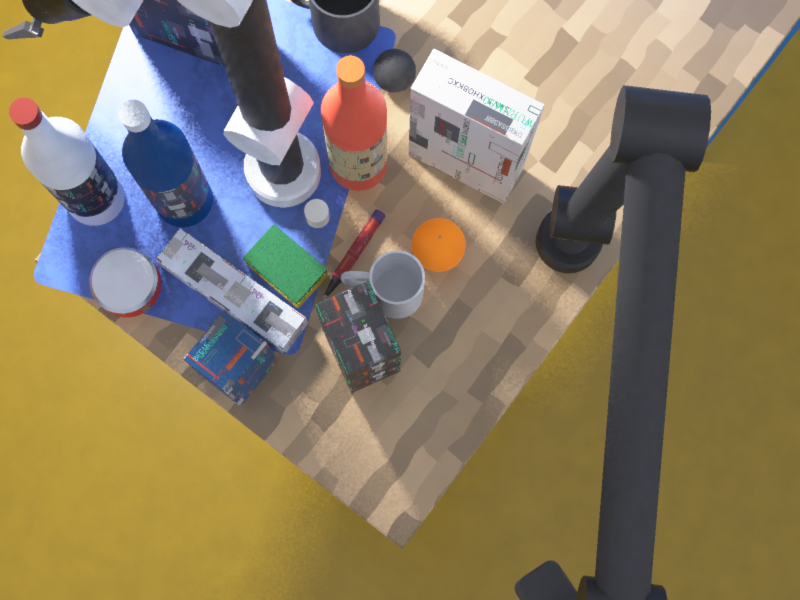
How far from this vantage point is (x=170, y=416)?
7.708ft

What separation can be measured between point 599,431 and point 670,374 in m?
0.19

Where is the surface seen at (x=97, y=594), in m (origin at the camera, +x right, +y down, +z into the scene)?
(-0.596, 0.580, 2.273)

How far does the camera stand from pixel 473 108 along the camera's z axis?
1295 millimetres

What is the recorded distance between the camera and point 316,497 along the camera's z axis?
2316 mm

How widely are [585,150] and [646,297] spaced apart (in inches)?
24.03

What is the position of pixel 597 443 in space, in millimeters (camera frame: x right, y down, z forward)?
(401, 291, 2343)

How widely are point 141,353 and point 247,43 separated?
4.634ft

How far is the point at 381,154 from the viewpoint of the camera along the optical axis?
1.42m

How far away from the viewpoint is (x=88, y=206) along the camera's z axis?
1.42 m

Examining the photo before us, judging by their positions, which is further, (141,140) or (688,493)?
(688,493)

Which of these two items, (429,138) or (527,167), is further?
(527,167)

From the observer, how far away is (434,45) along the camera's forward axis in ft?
5.08

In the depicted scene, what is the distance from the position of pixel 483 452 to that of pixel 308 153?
1.03 meters

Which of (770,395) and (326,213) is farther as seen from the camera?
(770,395)

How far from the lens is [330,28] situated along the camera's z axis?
1.48m

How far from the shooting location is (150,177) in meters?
1.30
